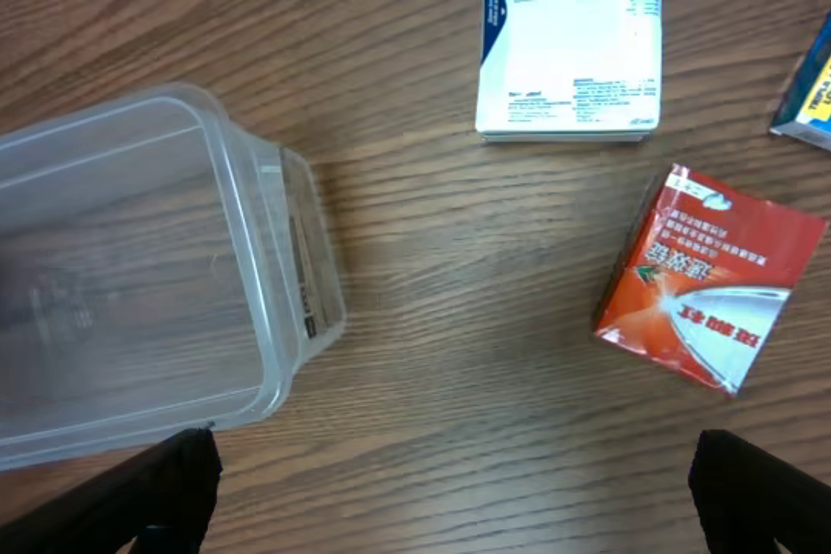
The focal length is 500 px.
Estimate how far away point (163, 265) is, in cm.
30.6
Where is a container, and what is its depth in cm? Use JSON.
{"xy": [146, 253], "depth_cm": 30.7}
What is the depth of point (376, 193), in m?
0.28
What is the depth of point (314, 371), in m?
0.29
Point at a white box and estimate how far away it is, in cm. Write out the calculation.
Position in the image: (570, 70)
Edges: (480, 70), (660, 70)
Apparent size = 660 − 480 = 180 px
Real size ≈ 7.7 cm
Depth = focal length × real size / apparent size = 500 × 7.7 / 180 = 21.4 cm
